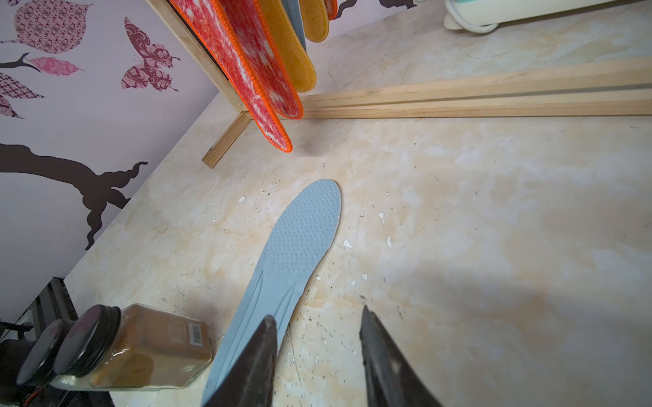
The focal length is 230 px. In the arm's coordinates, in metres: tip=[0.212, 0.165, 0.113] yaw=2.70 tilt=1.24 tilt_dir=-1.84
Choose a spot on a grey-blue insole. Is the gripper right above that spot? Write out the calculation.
Grey-blue insole: pixel (302, 235)
Going straight down, the gripper lands at: (383, 363)
Offset right in the picture ≈ -0.068 m
Offset up in the picture ≈ 0.114 m
Picture right, in the arm's axes = (cos(yaw), sin(yaw)) = (cos(2.70), sin(2.70)) = (-0.904, 0.427)
Picture up, in the arm's axes = (-sin(yaw), cos(yaw)) = (-0.427, -0.904)
Move = offset right × picture right + offset up × picture up = -0.068 × (-0.904, 0.427) + 0.114 × (-0.427, -0.904) = (0.013, -0.132) m
Target = tip + move = (0.212, 0.165) + (0.013, -0.132) = (0.225, 0.033) m
Length of the move = √(0.013² + (-0.132)²) = 0.133 m
Lined up (within 0.02 m)? 0.133 ≥ 0.02, so no
